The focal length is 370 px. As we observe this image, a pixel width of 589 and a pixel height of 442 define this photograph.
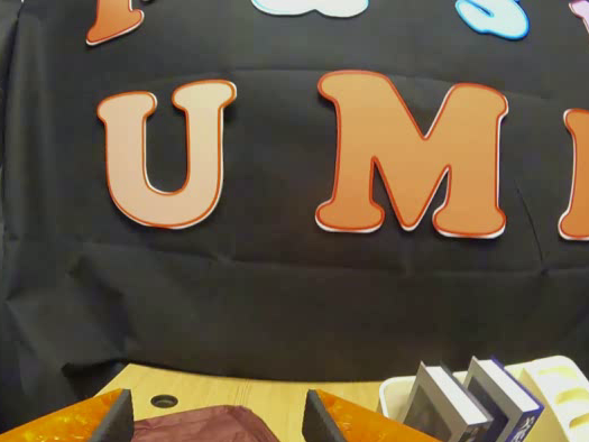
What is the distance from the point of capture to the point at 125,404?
114 millimetres

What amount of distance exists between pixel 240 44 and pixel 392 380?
700 millimetres

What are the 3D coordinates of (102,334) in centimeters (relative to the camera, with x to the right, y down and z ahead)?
(-44.5, 31.2, 72.5)

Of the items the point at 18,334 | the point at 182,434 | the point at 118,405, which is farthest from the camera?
the point at 18,334

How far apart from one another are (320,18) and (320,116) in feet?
0.754

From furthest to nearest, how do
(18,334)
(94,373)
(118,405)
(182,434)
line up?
(94,373)
(18,334)
(182,434)
(118,405)

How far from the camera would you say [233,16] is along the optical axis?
602 mm

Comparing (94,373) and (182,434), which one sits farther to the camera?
(94,373)

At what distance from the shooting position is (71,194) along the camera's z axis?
0.669 m

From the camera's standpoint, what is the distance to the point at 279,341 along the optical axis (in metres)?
0.714

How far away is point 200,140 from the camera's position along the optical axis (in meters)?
0.628

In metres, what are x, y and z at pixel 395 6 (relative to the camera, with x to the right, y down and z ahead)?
(0.224, -0.467, 0.566)

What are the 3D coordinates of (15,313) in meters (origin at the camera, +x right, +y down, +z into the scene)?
(-0.575, 0.224, 0.562)

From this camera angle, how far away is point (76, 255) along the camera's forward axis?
2.281ft

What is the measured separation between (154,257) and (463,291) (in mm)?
649

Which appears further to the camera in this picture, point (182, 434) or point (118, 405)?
point (182, 434)

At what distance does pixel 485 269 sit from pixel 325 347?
0.381 m

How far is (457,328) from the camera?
0.698 meters

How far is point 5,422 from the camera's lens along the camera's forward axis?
45.8cm

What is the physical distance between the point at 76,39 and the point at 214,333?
0.823 meters

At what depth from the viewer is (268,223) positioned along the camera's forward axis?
25.77 inches

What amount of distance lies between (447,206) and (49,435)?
0.672m
